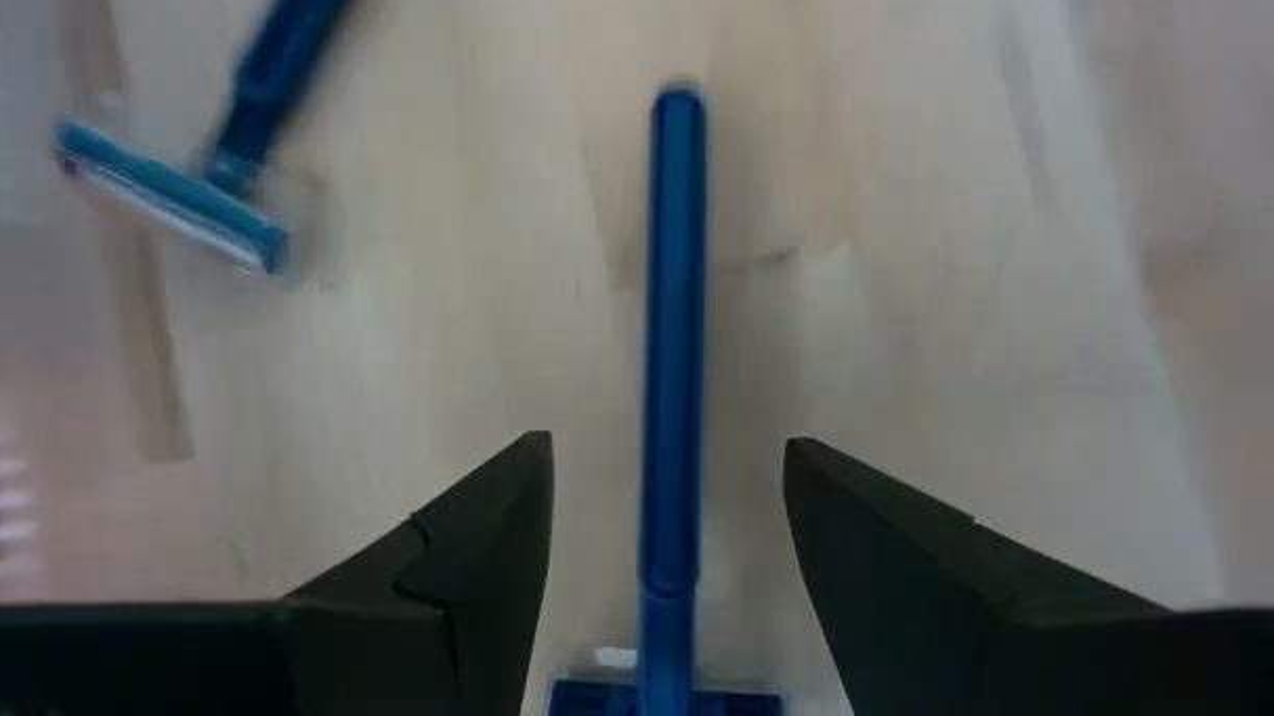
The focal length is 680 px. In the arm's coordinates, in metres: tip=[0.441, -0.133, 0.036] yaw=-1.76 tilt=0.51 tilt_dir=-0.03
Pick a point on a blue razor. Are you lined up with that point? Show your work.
Blue razor: at (678, 360)
Where the gripper would land: (671, 463)
Offset right in the image ≈ 0.001 m
Offset up in the image ≈ 0.016 m
Image right, in the arm's axes = (cos(yaw), sin(yaw)) = (cos(-1.76), sin(-1.76)) = (-0.188, -0.982)
Image up, in the arm's axes = (-sin(yaw), cos(yaw)) = (0.982, -0.188)
Move = offset right * image right + offset up * image up = 0.001 * (-0.188, -0.982) + 0.016 * (0.982, -0.188) = (0.016, -0.004) m
Goal = tip + move = (0.441, -0.133) + (0.016, -0.004) = (0.457, -0.137) m
Distance to move = sqrt(0.016^2 + (-0.004)^2) = 0.016 m
Lined up (within 0.02 m)? 0.016 < 0.02, so yes
